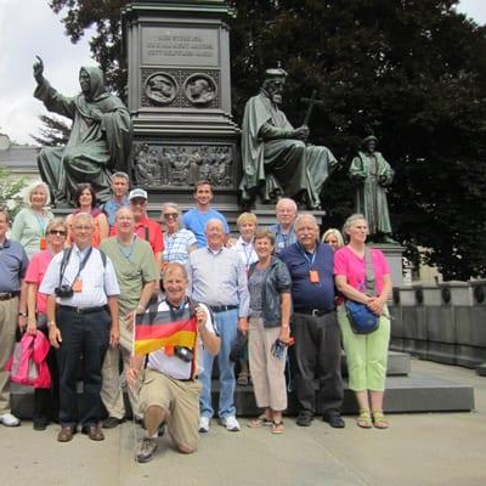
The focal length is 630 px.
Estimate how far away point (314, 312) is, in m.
5.402
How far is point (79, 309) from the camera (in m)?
4.914
